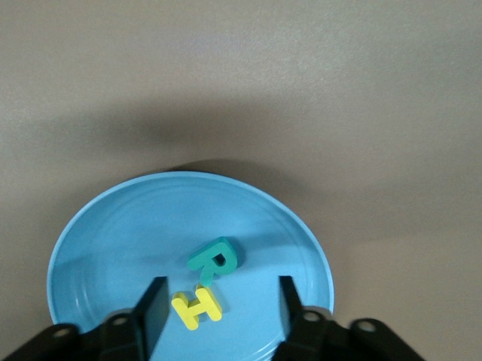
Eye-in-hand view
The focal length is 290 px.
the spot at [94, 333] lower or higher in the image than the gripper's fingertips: lower
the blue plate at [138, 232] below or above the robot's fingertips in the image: above
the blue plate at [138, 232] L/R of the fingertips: left
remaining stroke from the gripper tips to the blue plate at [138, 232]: 4 cm
